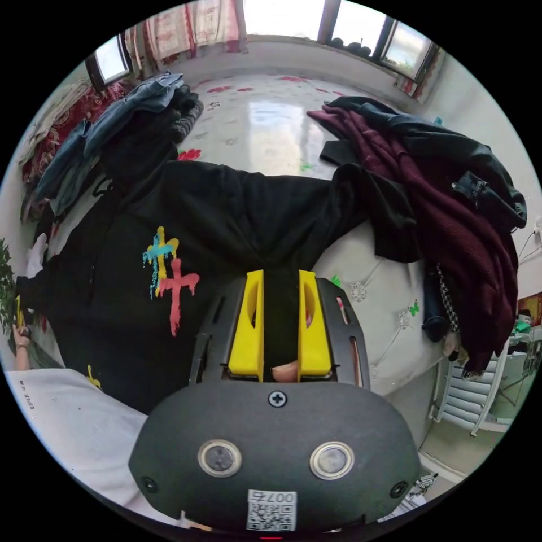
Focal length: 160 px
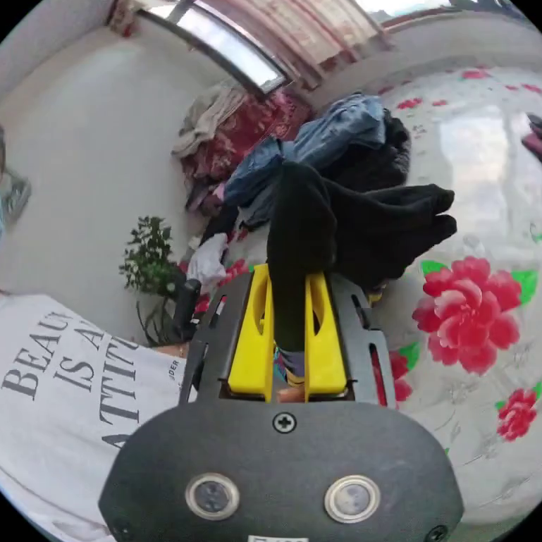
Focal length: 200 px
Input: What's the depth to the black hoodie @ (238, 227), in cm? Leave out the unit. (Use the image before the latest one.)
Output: 25.4
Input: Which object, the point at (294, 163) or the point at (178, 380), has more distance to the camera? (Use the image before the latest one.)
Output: point at (294, 163)
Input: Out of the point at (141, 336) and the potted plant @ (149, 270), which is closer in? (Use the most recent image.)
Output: potted plant @ (149, 270)
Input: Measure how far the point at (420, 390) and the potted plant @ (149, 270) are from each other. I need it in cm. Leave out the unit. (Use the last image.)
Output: 105.7
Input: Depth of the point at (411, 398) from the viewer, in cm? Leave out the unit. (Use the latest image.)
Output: 23.1
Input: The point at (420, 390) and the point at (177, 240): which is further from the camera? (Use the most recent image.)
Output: point at (177, 240)
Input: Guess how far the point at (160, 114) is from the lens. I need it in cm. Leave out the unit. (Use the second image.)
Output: 124.7
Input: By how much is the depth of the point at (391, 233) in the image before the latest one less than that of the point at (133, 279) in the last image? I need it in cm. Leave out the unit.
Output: 76.8
